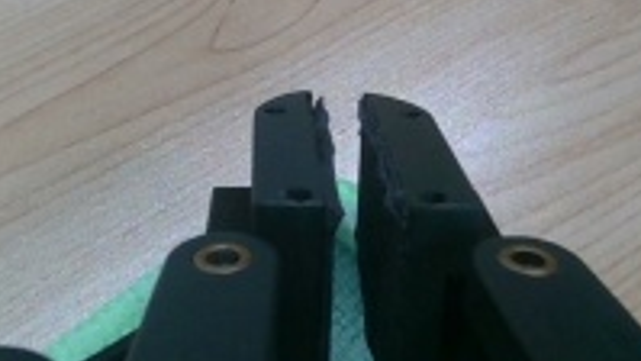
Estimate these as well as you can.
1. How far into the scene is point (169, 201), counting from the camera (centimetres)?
14.0 centimetres.
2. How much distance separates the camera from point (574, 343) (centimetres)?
6.4 centimetres.
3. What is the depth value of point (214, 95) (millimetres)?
152 millimetres.
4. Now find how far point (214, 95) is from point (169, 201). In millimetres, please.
27 millimetres.
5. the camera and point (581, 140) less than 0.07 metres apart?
No.
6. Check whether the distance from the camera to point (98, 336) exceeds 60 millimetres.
Yes.
